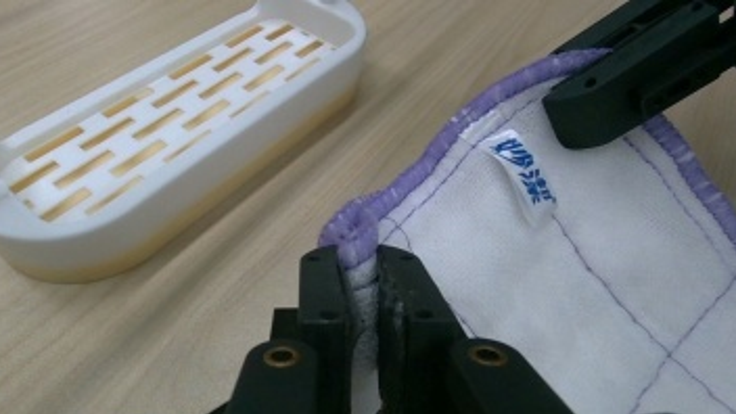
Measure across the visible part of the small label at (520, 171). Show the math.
True size ≈ 2.6 cm
Opposite edges: (498, 134), (548, 216)
Size in the image = √((548 − 498)² + (216 − 134)²) = 96 px
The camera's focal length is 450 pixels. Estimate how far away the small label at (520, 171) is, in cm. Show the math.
Depth = focal length × true size / size in the image = 450 × 2.6 / 96 = 12.2 cm
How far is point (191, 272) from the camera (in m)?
0.146
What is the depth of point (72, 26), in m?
0.218
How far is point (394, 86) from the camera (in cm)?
20.8
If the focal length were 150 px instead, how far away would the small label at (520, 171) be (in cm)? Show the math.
Depth = focal length × true size / size in the image = 150 × 2.6 / 96 = 4.1 cm
